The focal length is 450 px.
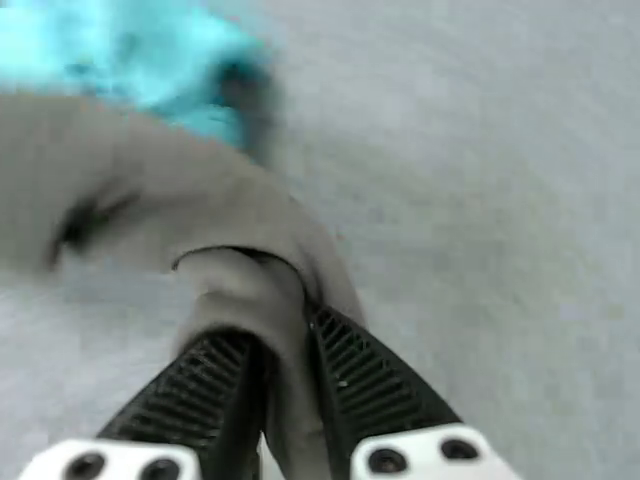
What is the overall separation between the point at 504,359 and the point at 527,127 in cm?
15.6

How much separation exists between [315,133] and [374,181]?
0.05 metres

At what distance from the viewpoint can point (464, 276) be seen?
0.967 feet

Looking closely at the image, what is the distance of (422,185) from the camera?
0.30 m

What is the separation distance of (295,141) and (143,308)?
0.14m

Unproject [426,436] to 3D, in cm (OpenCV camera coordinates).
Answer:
(2.0, 3.4, 7.6)

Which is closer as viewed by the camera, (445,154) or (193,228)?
(193,228)

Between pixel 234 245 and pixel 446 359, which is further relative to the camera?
pixel 446 359

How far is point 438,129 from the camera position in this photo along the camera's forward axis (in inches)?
12.12

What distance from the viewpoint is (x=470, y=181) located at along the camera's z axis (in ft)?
1.00

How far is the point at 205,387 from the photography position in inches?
3.66

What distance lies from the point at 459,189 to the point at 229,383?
0.806 ft

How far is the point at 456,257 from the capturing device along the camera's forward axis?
0.30m

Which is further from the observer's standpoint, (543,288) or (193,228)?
(543,288)

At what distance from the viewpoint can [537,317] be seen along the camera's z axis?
0.965 ft

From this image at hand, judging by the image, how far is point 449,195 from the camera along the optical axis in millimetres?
301

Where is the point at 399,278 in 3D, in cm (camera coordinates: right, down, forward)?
(5.8, 2.8, 29.1)

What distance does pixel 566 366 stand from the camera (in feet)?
0.96

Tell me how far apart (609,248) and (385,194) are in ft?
0.51

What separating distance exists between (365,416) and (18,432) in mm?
267

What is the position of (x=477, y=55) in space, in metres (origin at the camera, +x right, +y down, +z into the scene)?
(0.118, -0.124, 0.318)
